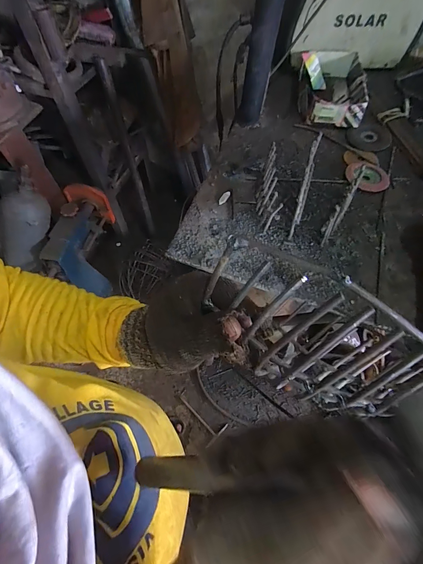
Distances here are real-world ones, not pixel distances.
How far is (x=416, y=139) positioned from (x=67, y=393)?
0.833 metres

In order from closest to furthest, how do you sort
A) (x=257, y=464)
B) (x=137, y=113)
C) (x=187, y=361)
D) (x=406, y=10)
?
(x=257, y=464)
(x=187, y=361)
(x=406, y=10)
(x=137, y=113)

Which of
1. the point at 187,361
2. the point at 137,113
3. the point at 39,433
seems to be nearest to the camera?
the point at 39,433

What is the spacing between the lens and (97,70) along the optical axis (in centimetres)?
102.6

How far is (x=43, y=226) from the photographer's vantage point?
1.105 metres

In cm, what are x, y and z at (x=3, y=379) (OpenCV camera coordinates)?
(-11.9, 5.6, 16.8)

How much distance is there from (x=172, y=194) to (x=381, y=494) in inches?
65.67

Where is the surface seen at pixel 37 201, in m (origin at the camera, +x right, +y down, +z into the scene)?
(-0.610, -0.284, 1.026)

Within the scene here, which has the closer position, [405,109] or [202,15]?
[405,109]

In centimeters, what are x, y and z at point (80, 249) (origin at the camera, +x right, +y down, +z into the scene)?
(-52.7, -13.2, 117.9)

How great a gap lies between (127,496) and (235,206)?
483 mm

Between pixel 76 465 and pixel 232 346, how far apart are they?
0.118 m

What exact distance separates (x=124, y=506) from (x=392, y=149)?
2.644 feet

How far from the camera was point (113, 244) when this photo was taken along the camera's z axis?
5.437 feet

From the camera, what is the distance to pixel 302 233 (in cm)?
55.2

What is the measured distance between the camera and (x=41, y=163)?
3.553 ft

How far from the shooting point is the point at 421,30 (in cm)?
75.1

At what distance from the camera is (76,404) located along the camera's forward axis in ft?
0.940

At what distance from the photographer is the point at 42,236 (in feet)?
3.657

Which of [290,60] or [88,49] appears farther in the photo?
[88,49]

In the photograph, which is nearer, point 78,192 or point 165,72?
point 165,72

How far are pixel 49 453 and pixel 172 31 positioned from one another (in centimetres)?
112.8

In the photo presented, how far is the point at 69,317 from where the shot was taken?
29.7 centimetres
